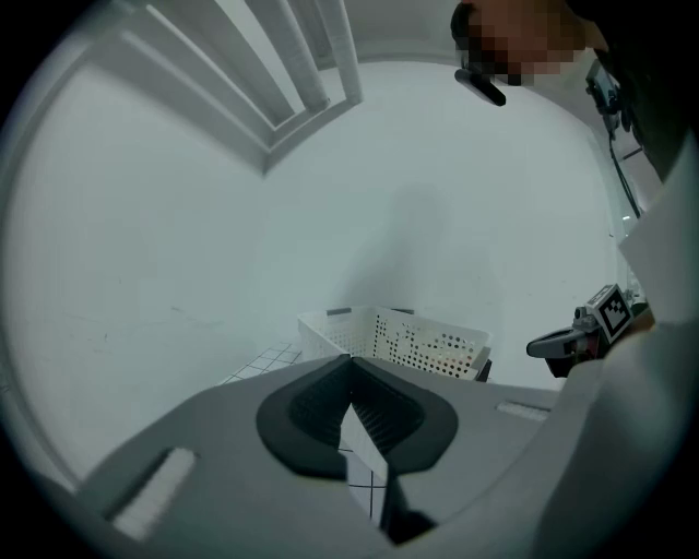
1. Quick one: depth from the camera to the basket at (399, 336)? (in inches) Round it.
17
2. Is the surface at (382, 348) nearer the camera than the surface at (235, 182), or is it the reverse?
surface at (382, 348)
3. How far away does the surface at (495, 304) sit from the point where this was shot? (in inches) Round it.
22
